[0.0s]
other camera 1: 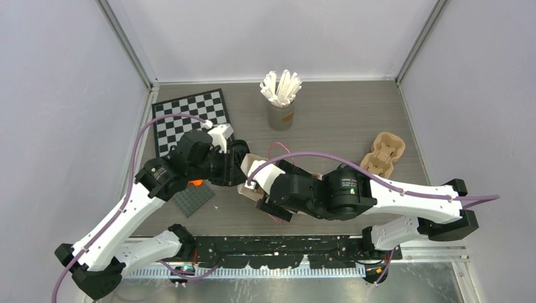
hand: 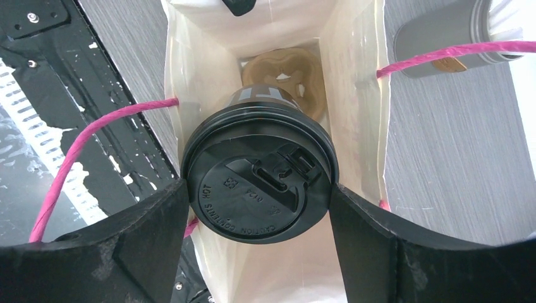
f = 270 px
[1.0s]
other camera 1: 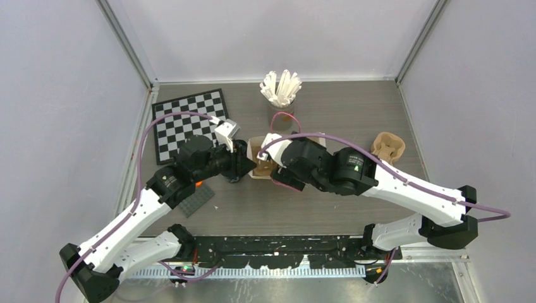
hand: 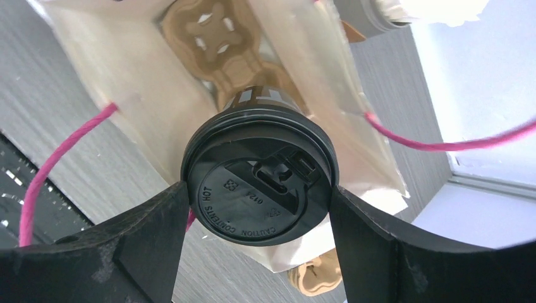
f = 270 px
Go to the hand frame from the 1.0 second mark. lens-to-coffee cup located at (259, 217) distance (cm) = 15
